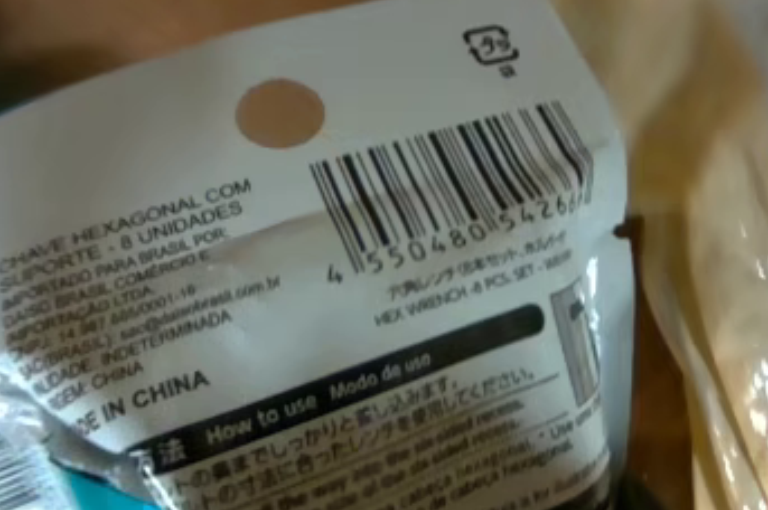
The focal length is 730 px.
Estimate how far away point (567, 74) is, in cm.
8.5
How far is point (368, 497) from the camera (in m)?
0.068
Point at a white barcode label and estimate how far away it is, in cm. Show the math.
Location: (444, 182)
Endpoints: (441, 128), (473, 240)
Apparent size = √((473 − 441)² + (240 − 128)²) = 116 px
Actual size ≈ 1.2 cm
Depth = focal length × actual size ÷ apparent size = 730 × 1.2 ÷ 116 = 7.6 cm
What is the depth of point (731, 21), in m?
0.134
